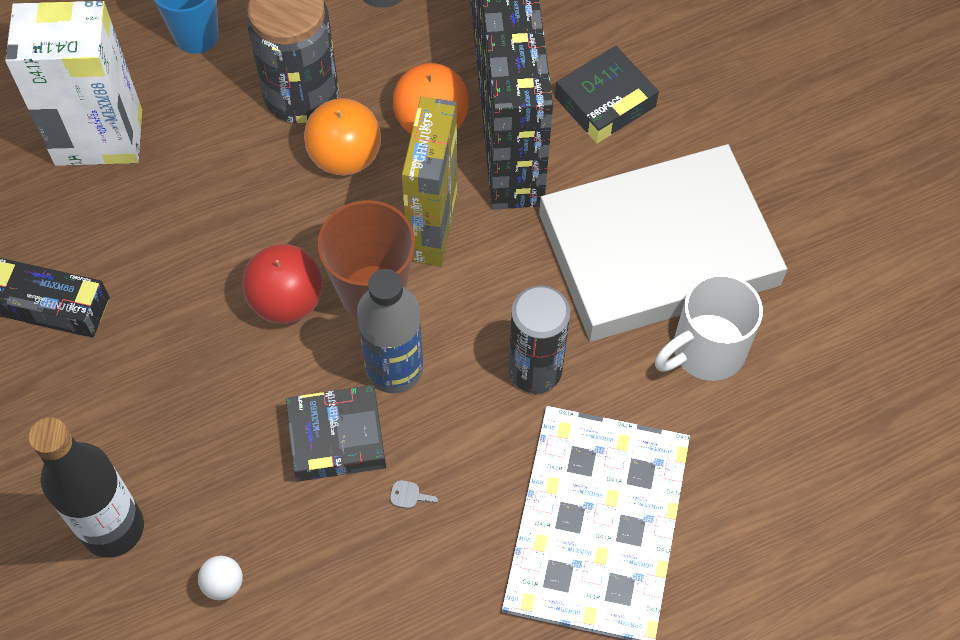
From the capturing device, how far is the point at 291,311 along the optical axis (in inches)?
55.80

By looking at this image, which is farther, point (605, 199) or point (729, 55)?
point (729, 55)

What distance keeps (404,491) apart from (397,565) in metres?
0.071

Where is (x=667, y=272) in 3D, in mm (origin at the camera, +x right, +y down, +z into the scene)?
(185, -47, 1449)

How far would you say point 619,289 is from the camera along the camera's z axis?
4.726 ft

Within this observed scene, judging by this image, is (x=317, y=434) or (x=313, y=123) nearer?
(x=317, y=434)

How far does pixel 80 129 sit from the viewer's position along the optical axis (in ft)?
4.869

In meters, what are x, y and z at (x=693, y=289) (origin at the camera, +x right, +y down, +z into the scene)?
(0.202, -0.029, 1.386)

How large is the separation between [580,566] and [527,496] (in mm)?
83

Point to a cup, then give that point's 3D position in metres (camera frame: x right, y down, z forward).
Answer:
(364, 247), at (-0.115, -0.072, 1.460)

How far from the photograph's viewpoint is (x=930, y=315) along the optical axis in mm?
1472

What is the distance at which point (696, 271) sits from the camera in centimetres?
145.0

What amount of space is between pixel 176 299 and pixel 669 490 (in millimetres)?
525

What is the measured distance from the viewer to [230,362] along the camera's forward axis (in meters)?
1.444

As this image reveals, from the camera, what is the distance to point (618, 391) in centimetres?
143.3

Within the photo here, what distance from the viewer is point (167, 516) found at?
54.10 inches

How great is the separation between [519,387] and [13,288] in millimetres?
504

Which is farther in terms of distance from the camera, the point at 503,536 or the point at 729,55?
the point at 729,55
